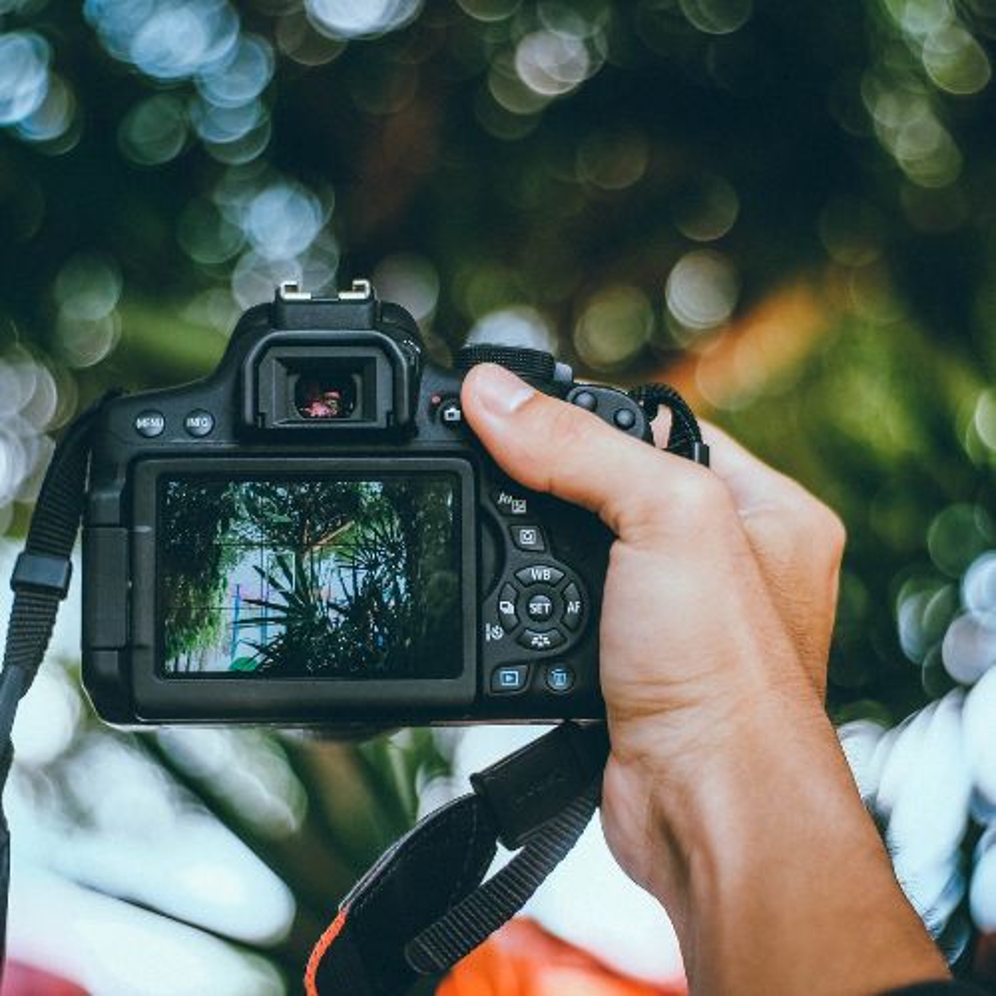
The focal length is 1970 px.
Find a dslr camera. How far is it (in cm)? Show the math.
Location: (335, 536)
Edge pixels: (84, 524), (606, 552)
Apparent size = √((606 - 84)² + (552 - 524)²) = 523 px
Physical size ≈ 11.1 cm
Distance = focal length · physical size / apparent size = 1970 · 11.1 / 523 = 41.8 cm
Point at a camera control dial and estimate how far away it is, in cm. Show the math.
Location: (508, 361)
Edge pixels: (457, 353), (554, 367)
Apparent size = √((554 - 457)² + (367 - 353)²) = 98 px
Physical size ≈ 2.1 cm
Distance = focal length · physical size / apparent size = 1970 · 2.1 / 98 = 42.2 cm
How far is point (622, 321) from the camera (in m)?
0.581
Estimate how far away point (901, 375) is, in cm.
57.1
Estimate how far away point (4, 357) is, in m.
0.566
